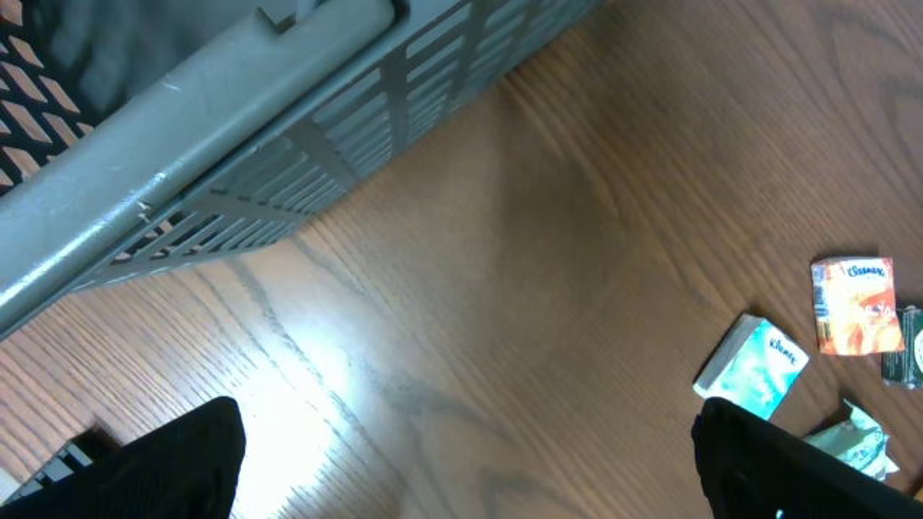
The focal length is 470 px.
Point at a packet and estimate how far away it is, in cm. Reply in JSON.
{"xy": [854, 440], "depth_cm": 35.6}
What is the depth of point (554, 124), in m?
0.366
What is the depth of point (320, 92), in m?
0.087
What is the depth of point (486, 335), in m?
0.359
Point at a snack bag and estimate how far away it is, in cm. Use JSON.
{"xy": [854, 280], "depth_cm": 35.3}
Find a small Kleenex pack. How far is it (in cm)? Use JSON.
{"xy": [754, 366], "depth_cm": 34.6}
